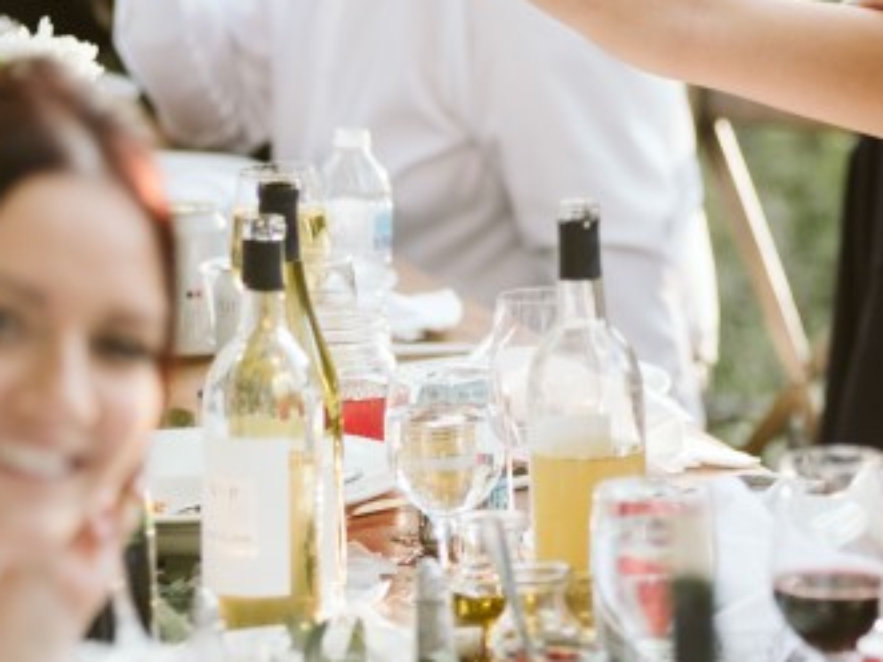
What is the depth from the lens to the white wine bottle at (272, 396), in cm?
377.6
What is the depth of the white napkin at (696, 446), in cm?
431.1
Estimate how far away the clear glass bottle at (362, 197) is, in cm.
489.9
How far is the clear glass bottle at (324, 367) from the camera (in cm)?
388.9
